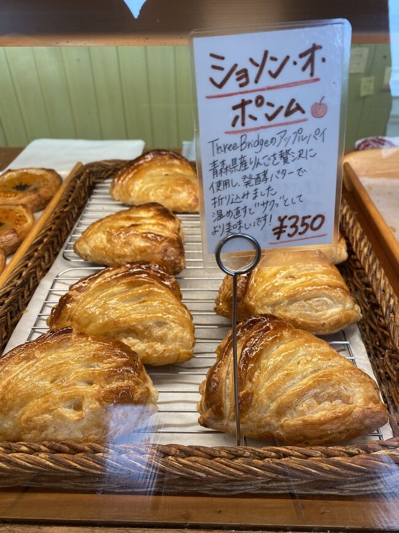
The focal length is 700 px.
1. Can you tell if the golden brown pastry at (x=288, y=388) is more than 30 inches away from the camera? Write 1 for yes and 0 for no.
0
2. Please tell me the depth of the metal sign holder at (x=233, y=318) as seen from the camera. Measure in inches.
Around 17.2 inches.
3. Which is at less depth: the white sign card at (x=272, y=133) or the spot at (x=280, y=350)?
The white sign card at (x=272, y=133) is nearer.
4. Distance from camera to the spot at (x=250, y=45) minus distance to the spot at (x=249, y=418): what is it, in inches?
Something like -3.8 inches.
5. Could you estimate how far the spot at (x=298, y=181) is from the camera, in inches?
Estimated at 16.0 inches.
